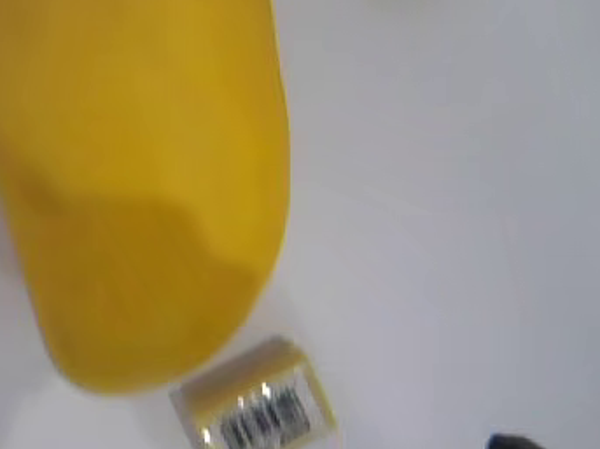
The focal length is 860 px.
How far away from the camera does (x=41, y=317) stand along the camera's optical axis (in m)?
0.17

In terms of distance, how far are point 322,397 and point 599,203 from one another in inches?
3.62

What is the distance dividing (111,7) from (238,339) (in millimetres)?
94

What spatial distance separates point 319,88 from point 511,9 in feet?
0.18

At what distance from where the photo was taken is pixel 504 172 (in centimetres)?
23.1

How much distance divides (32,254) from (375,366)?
9.9 centimetres

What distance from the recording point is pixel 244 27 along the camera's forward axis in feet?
0.54

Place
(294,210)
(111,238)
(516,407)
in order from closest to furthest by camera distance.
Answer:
(111,238), (294,210), (516,407)

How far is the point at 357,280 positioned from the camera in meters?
0.22

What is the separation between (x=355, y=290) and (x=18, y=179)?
9.6cm

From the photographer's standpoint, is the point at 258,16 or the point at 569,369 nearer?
the point at 258,16

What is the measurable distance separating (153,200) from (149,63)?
24 mm

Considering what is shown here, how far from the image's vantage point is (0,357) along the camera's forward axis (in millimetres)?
198

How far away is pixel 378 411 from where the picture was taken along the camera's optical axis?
0.745ft

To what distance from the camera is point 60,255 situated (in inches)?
6.31

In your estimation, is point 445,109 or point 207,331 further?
point 445,109

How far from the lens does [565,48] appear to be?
233 millimetres

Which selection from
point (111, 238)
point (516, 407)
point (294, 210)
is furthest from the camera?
point (516, 407)

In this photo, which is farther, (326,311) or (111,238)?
(326,311)

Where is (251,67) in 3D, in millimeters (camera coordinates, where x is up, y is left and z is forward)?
(30, 9, 165)

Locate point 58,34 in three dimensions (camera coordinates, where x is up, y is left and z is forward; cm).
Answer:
(3.3, 4.2, 14.9)

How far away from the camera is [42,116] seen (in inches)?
6.00

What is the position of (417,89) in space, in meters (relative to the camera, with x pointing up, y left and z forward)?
(0.034, -0.029, 0.222)
